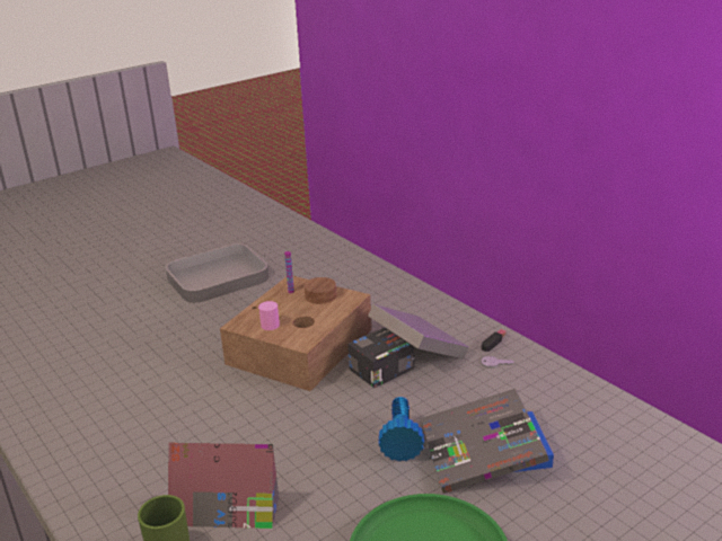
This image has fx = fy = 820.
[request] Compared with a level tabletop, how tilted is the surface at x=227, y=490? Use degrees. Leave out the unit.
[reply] 59
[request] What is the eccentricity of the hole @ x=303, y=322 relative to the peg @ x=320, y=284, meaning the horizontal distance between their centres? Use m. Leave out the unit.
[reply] 0.07
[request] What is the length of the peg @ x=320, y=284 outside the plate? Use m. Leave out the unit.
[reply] 0.02
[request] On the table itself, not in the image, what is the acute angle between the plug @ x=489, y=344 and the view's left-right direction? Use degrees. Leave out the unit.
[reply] 50
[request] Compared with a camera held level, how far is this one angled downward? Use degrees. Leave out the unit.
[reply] 28
